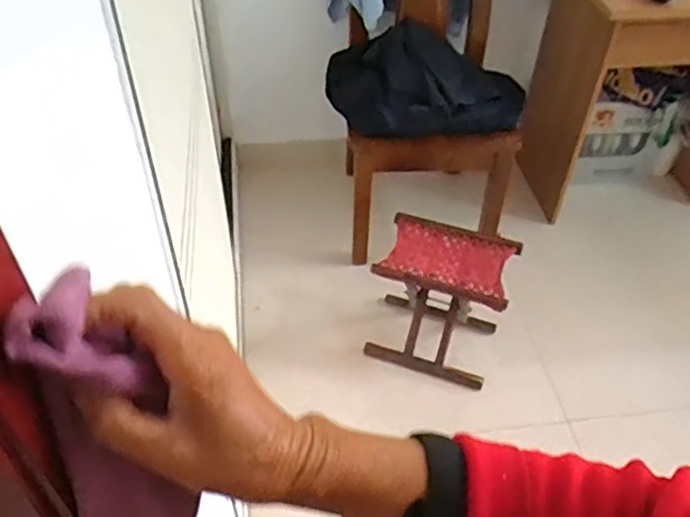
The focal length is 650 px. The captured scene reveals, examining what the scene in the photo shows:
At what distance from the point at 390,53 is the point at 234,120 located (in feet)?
1.885

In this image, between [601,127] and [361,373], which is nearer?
[361,373]

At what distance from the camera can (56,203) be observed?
580mm

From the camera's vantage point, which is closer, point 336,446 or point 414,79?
point 336,446

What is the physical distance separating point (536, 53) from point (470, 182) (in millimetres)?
567

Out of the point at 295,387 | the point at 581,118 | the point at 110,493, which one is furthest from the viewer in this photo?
the point at 581,118

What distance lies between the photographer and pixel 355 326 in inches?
70.69

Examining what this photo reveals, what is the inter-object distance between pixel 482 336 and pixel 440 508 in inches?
59.78

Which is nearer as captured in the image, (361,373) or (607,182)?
(361,373)

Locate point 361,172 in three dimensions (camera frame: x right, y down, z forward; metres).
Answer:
(0.045, -0.231, 1.746)

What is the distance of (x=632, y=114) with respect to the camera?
6.878 ft

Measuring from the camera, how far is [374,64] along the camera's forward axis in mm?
1854

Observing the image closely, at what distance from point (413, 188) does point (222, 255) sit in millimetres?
566

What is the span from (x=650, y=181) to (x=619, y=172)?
0.126m

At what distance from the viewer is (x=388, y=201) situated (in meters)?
1.819

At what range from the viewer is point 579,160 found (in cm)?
225.0

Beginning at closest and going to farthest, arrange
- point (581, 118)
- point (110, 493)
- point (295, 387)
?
point (110, 493) < point (295, 387) < point (581, 118)

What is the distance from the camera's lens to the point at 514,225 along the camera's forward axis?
90.51 inches

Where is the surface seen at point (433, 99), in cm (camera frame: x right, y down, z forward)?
(23.3, -41.7, 170.6)

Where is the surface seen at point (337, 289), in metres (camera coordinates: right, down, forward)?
(-0.020, 0.088, 1.808)

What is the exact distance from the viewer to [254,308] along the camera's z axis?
73.14 inches

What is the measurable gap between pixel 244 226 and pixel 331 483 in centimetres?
189.0

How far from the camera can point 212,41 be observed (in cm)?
197.2
